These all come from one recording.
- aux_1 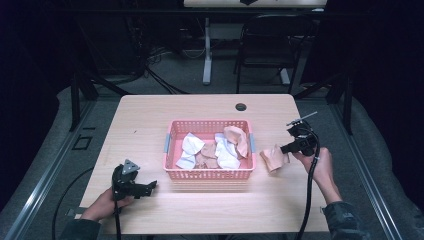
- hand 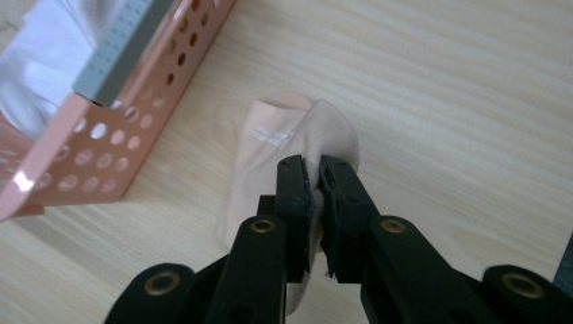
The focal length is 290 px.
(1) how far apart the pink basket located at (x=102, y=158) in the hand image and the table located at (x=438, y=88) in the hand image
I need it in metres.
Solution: 0.205
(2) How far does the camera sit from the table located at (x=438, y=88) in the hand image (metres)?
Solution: 0.188
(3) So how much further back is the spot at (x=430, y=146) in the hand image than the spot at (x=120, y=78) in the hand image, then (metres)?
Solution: 0.056
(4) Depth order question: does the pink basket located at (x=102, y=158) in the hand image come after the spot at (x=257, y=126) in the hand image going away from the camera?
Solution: Nope.
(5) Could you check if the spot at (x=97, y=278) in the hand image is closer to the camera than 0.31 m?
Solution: Yep.
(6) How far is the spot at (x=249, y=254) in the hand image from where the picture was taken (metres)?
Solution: 0.063
